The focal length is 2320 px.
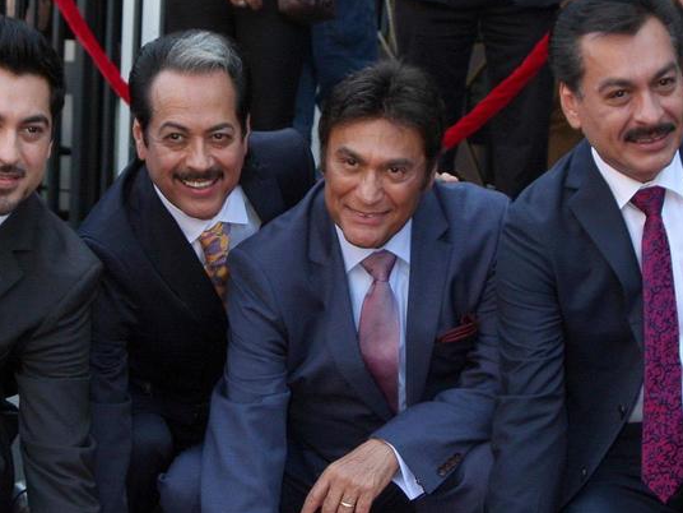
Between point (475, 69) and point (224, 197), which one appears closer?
point (224, 197)

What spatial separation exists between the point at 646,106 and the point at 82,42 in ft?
10.6

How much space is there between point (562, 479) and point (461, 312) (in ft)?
1.14

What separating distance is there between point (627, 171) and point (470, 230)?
32cm

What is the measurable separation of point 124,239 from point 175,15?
2.31 meters

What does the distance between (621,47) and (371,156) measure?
463 millimetres

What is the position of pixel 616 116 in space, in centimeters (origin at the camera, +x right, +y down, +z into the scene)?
(47, -24, 399)

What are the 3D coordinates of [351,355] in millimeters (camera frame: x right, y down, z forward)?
(17, 176, 4144)

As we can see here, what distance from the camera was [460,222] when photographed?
4193 mm

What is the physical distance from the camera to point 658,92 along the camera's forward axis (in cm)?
399

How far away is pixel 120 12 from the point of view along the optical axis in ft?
26.2

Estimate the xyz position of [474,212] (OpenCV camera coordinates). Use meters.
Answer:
(0.24, -0.08, 4.22)

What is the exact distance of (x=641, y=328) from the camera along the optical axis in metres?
4.00

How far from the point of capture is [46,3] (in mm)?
7916

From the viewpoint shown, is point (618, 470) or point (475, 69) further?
point (475, 69)

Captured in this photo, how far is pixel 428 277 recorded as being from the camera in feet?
13.6

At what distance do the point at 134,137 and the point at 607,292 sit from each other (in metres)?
1.03

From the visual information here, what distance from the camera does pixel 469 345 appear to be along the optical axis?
13.8ft

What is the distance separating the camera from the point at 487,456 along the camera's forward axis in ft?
13.4

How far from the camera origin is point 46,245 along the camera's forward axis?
13.4 feet
